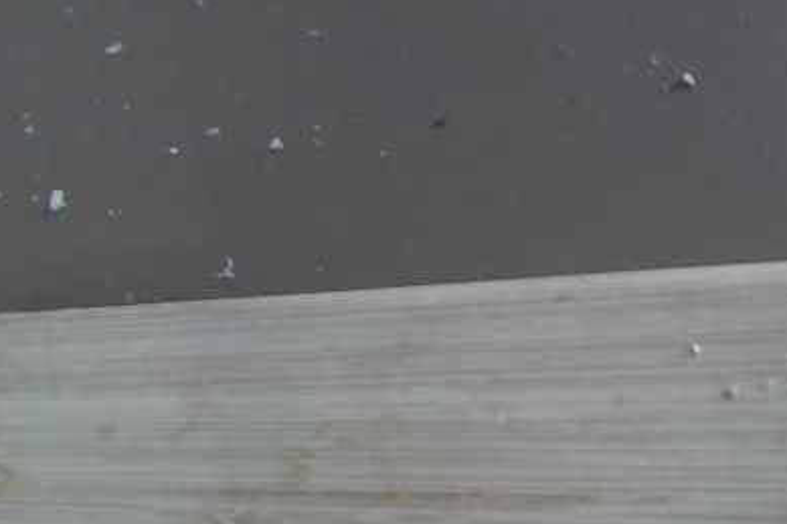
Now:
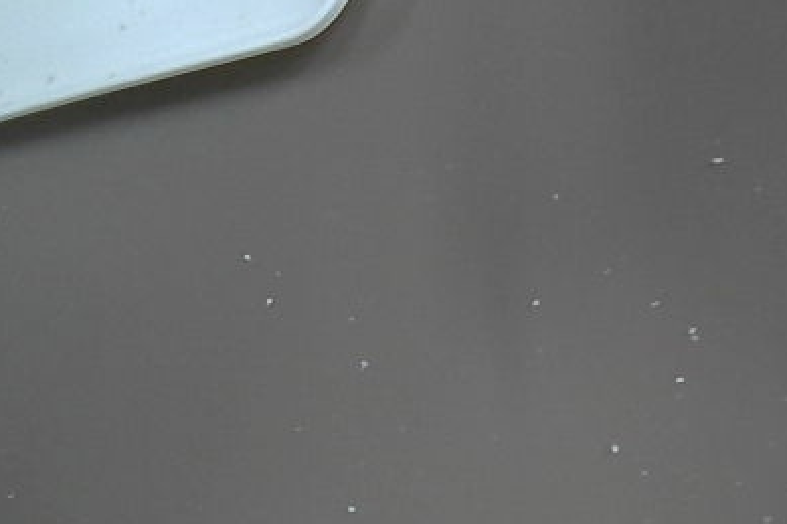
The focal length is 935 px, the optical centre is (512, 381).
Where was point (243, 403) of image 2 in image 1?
out of view
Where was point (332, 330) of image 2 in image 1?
out of view
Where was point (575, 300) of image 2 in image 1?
out of view
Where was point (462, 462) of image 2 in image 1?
out of view
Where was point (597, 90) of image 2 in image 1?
out of view
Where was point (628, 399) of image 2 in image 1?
out of view
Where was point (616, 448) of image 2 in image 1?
out of view
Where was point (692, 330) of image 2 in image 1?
out of view
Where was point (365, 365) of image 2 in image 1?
out of view
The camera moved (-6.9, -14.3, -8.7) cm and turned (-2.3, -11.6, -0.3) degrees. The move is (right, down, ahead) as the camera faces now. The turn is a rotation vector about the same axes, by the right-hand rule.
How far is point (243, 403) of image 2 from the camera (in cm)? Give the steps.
Match in image 1: out of view, so can't triangulate
Depth ≈ 37.5 cm
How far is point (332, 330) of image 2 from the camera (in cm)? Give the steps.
Match in image 1: out of view, so can't triangulate
Depth ≈ 35.0 cm
